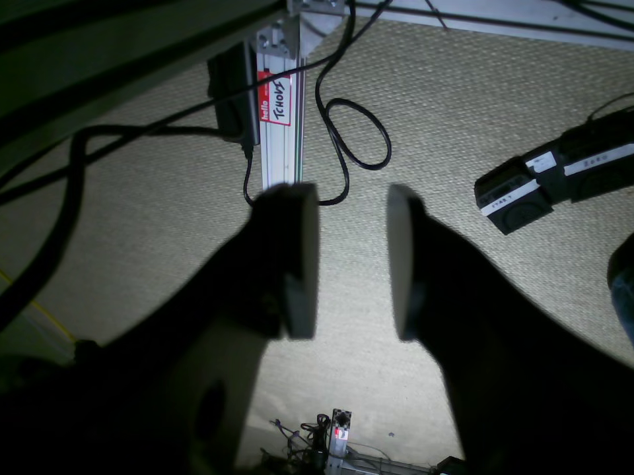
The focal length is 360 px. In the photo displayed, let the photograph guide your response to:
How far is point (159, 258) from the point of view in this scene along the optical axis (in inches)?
38.97

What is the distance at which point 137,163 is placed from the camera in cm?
81.8

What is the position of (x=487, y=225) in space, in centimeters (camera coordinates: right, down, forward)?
(34.3, -2.3, 69.6)

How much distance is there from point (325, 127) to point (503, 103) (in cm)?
30.1

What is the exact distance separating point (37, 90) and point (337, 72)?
502 mm

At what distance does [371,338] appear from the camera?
99.1 centimetres

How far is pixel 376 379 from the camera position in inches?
43.31

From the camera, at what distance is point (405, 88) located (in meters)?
0.574

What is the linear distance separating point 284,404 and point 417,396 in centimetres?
48.8

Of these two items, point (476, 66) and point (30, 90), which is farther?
point (476, 66)

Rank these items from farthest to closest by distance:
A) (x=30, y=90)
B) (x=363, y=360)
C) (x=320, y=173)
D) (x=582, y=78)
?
(x=363, y=360) → (x=320, y=173) → (x=582, y=78) → (x=30, y=90)

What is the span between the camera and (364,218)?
0.756 meters

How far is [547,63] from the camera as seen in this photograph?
0.509m

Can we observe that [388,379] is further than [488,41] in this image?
Yes

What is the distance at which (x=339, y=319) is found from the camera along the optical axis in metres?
0.971

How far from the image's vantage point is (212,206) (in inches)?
33.27

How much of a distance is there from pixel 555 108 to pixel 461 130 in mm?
146

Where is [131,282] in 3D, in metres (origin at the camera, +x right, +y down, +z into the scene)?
(-0.517, 0.126, 1.074)

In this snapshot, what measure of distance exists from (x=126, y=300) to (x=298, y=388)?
604 millimetres

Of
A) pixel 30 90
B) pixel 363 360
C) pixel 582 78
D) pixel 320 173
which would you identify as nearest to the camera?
pixel 30 90

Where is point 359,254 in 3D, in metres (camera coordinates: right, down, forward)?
(0.099, 0.040, 0.819)

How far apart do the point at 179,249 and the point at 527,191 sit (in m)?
0.800

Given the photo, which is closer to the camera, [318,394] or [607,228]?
[607,228]
